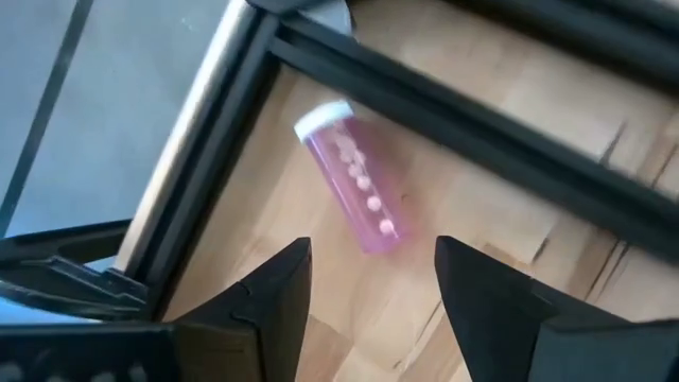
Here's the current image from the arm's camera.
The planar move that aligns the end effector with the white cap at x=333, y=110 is 16 mm left and 36 mm up.
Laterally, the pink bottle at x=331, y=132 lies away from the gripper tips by 17 mm left.
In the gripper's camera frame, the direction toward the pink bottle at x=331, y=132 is up.
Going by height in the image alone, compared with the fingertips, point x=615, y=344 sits lower.
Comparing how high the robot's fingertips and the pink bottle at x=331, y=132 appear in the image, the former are lower.
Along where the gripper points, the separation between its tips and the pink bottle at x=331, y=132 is 62 mm.
